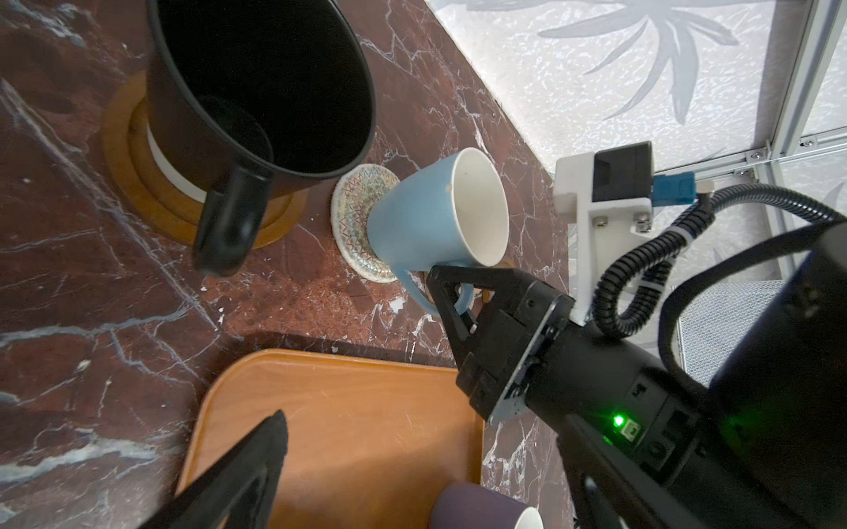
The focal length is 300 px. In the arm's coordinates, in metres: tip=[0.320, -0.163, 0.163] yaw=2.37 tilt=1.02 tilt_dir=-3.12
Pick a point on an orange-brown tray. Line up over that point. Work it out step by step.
Orange-brown tray: pixel (384, 423)
Where the gripper would land: (243, 379)
Offset right in the image ≈ 0.120 m
Offset up in the image ≈ -0.050 m
Image right, in the arm's axes = (cos(yaw), sin(yaw)) = (cos(2.37), sin(2.37)) = (-0.717, 0.697)
Image up, in the arm's axes = (-sin(yaw), cos(yaw)) = (-0.697, -0.717)
Move = offset right · image right + offset up · image up = 0.120 · (-0.717, 0.697) + (-0.050) · (-0.697, -0.717) = (-0.051, 0.119) m
Goal = tip + move = (0.320, -0.163) + (-0.051, 0.119) = (0.269, -0.044) m
Length of the move = √((-0.051)² + 0.119²) = 0.129 m
Lined up already (within 0.02 m)? 0.129 ≥ 0.02, so no
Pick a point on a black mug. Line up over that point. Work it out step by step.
Black mug: pixel (263, 107)
Where the gripper would land: (243, 379)
Offset right in the image ≈ -0.015 m, after correcting for the viewing angle (in raw pixels, the point is right of the landing spot)
Offset up in the image ≈ 0.160 m
Image right, in the arm's axes = (cos(yaw), sin(yaw)) = (cos(2.37), sin(2.37)) = (-0.717, 0.697)
Image up, in the arm's axes = (-sin(yaw), cos(yaw)) = (-0.697, -0.717)
Move = offset right · image right + offset up · image up = -0.015 · (-0.717, 0.697) + 0.160 · (-0.697, -0.717) = (-0.101, -0.125) m
Goal = tip + move = (0.320, -0.163) + (-0.101, -0.125) = (0.219, -0.288) m
Length of the move = √((-0.101)² + (-0.125)²) = 0.161 m
Lined up already (within 0.02 m)? 0.161 ≥ 0.02, so no
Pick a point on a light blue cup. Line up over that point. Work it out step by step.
Light blue cup: pixel (439, 221)
Where the gripper would land: (243, 379)
Offset right in the image ≈ 0.076 m
Offset up in the image ≈ 0.094 m
Image right, in the arm's axes = (cos(yaw), sin(yaw)) = (cos(2.37), sin(2.37)) = (-0.717, 0.697)
Image up, in the arm's axes = (-sin(yaw), cos(yaw)) = (-0.697, -0.717)
Move = offset right · image right + offset up · image up = 0.076 · (-0.717, 0.697) + 0.094 · (-0.697, -0.717) = (-0.120, -0.014) m
Goal = tip + move = (0.320, -0.163) + (-0.120, -0.014) = (0.200, -0.177) m
Length of the move = √((-0.120)² + (-0.014)²) = 0.121 m
Lined up already (within 0.02 m)? 0.121 ≥ 0.02, so no
